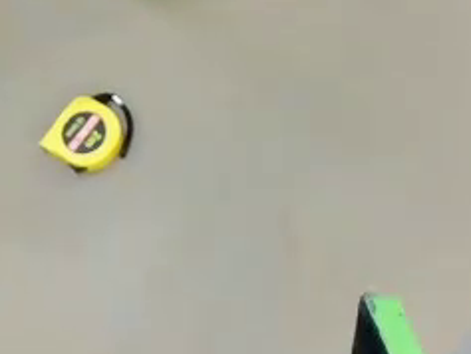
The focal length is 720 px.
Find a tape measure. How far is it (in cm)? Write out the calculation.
Position in the image: (92, 132)
Endpoints: (69, 165), (119, 98)
Span in pixels = sqrt((119 - 69)^2 + (165 - 98)^2) = 84 px
Actual span ≈ 7.4 cm
Depth = focal length * actual span / span in pixels = 720 * 7.4 / 84 = 63.4 cm
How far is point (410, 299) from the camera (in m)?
0.557
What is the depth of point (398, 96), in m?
0.626
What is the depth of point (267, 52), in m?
0.653
